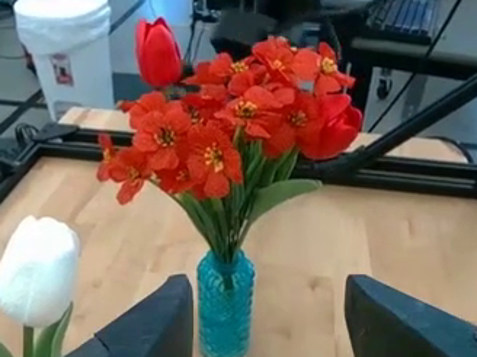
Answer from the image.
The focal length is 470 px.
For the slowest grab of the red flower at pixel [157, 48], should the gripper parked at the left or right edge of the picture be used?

Right.

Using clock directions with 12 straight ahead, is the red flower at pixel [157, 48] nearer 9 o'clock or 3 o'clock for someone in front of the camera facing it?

3 o'clock.

